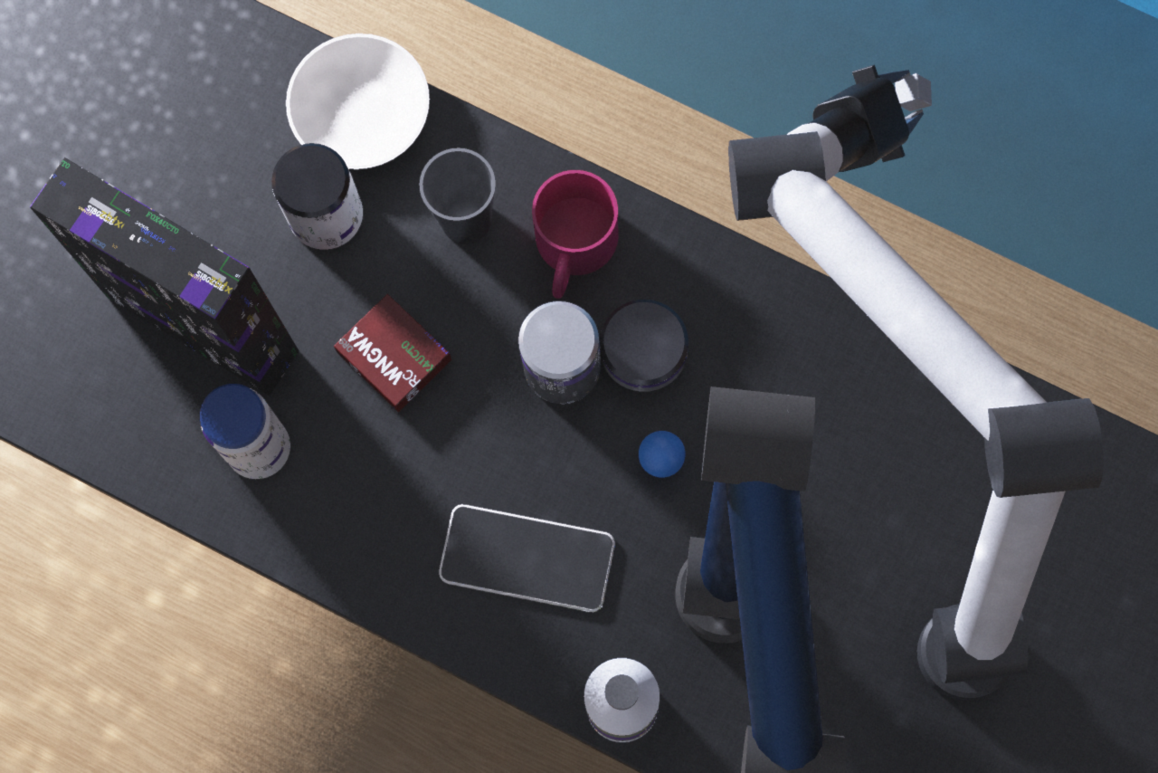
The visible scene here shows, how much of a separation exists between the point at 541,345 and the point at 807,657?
49.4cm

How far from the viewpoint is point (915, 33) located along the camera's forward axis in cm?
228.9

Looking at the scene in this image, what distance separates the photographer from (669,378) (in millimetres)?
2082

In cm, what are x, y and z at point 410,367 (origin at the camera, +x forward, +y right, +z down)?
(208.7, -16.2, -1.8)

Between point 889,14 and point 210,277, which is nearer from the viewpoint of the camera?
point 210,277

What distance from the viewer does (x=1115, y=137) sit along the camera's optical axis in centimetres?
228.4

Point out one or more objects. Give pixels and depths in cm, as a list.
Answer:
- box (393, 352): 209.1 cm

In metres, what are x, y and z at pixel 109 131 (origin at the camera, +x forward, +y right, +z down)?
(2.180, -0.470, -0.255)

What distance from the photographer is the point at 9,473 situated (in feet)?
8.959

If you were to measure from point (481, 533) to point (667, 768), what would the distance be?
0.280 meters

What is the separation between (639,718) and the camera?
1.927 meters

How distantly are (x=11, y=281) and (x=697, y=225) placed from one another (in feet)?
2.223

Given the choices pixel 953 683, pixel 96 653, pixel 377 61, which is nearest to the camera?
pixel 953 683

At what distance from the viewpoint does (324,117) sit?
2.174 meters

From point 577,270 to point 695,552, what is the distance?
13.23 inches

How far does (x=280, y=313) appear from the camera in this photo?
213.2 cm

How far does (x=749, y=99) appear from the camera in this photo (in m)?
2.693

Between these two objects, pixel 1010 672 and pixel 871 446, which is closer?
pixel 1010 672
